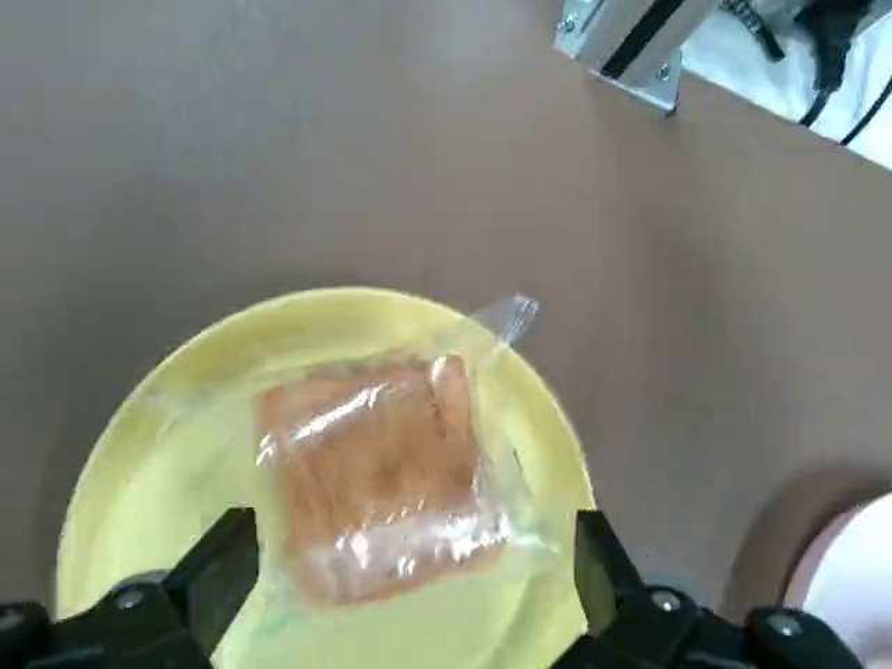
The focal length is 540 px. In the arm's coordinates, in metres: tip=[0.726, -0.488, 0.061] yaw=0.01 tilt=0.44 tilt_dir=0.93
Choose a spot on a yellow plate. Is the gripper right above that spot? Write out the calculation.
Yellow plate: at (165, 470)
Spot straight below the gripper: (403, 510)
Gap right in the image ≈ -0.080 m
Gap up in the image ≈ 0.012 m
Image right, in the arm's axes = (cos(yaw), sin(yaw)) = (cos(0.01), sin(0.01)) = (1.000, 0.010)
Image up, in the arm's axes = (-sin(yaw), cos(yaw)) = (-0.010, 1.000)
Move = gap right · image right + gap up · image up = -0.080 · (1.000, 0.010) + 0.012 · (-0.010, 1.000) = (-0.080, 0.011) m
Target = tip + move = (0.726, -0.488) + (-0.080, 0.011) = (0.646, -0.477) m
Length of the move = √((-0.080)² + 0.011²) = 0.081 m
Lined up (within 0.02 m)? 0.081 ≥ 0.02, so no
